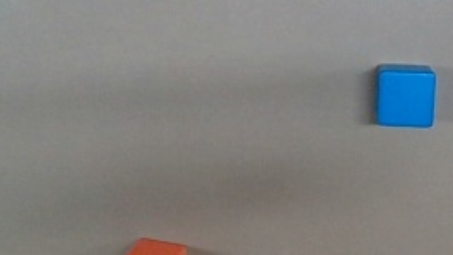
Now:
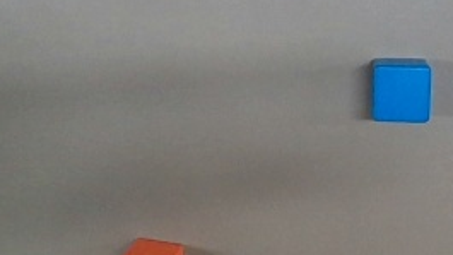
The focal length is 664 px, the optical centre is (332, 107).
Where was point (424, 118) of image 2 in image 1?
[428, 124]
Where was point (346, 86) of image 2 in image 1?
[350, 91]
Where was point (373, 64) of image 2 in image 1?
[378, 69]
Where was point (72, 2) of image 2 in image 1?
[82, 3]
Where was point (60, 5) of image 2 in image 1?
[70, 6]
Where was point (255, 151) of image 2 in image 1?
[260, 154]
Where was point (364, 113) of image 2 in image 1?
[369, 118]
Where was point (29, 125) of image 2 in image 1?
[36, 124]
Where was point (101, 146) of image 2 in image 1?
[107, 146]
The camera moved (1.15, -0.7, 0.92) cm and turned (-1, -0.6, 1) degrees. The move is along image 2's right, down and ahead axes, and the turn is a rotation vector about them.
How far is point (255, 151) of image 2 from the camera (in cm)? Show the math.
Same point in image 1: (260, 154)
Lens distortion: small
With the camera's turn undone = (260, 154) rotated by (1, 0.6, -1) degrees = (268, 144)
Disparity in x = 268 - 255 = 13 px
Pixels from centre = 268 - 332 = -64 px
Depth = (focal length * move right - pixels from centre * move ahead) / disparity = (664 * 1.15 - (-64) * 0.92) / 13 = (763.6 - (-58.88)) / 13 = 822.48 / 13 = 63.3 cm
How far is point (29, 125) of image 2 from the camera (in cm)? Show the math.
Same point in image 1: (36, 124)
Lens distortion: small
With the camera's turn undone = (36, 124) rotated by (1, 0.6, -1) degrees = (45, 117)
Disparity in x = 45 - 29 = 16 px
Pixels from centre = 45 - 332 = -287 px
Depth = (focal length * move right - pixels from centre * move ahead) / disparity = (664 * 1.15 - (-287) * 0.92) / 16 = (763.6 - (-264.04)) / 16 = 1027.64 / 16 = 64.2 cm
